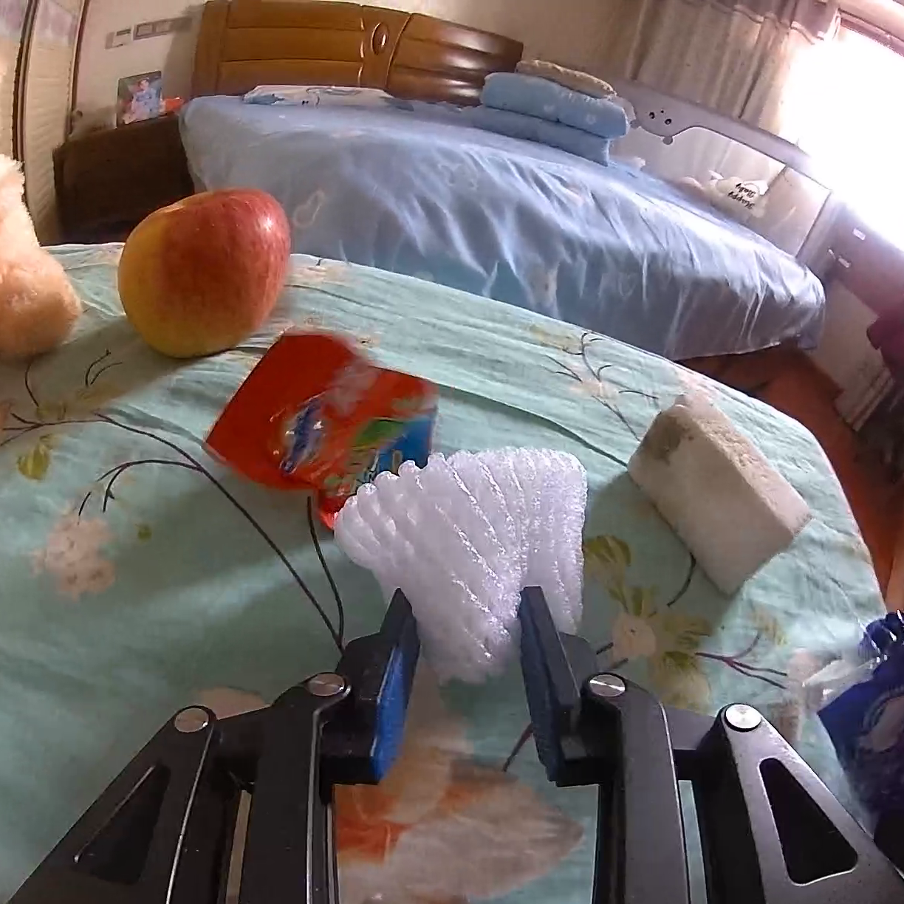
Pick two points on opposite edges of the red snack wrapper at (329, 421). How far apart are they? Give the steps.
Physical size ≈ 5.0 cm
Edges: (291, 490), (366, 358)
Size in pixels = sqrt((366 - 291)^2 + (490 - 358)^2) = 152 px
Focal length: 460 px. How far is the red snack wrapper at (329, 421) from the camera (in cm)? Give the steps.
Depth = focal length * physical size / size in pixels = 460 * 5.0 / 152 = 15.1 cm
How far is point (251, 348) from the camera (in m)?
0.20
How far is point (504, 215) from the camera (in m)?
0.37
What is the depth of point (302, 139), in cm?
35.7
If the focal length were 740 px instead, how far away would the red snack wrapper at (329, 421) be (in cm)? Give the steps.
Depth = focal length * physical size / size in pixels = 740 * 5.0 / 152 = 24.3 cm
